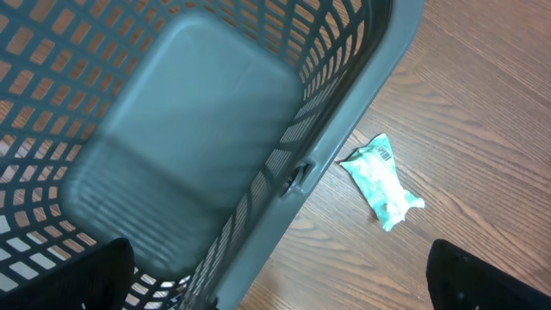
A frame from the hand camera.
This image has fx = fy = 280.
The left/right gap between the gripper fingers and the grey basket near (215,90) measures 0.092 m left.
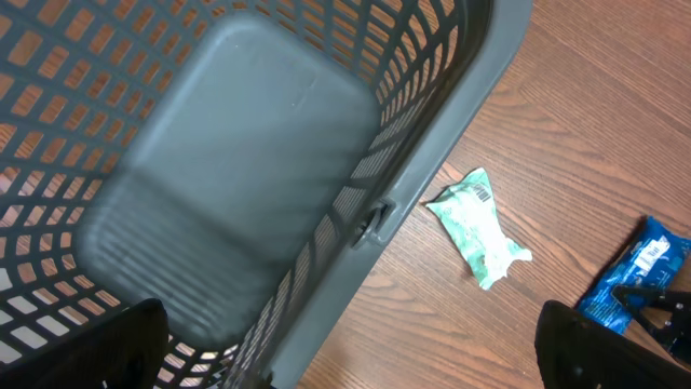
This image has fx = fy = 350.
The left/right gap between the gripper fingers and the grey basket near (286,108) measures 0.072 m left.
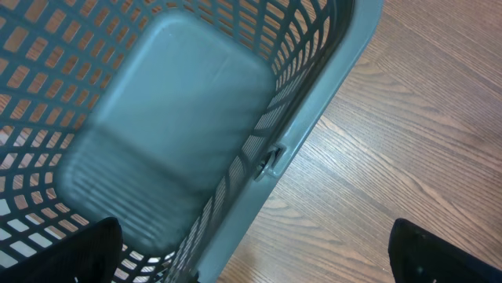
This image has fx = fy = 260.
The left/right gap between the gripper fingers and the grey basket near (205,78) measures 0.078 m left.
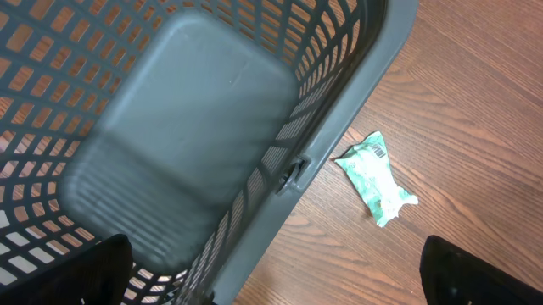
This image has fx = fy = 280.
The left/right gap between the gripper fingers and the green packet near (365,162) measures 0.147 m right.
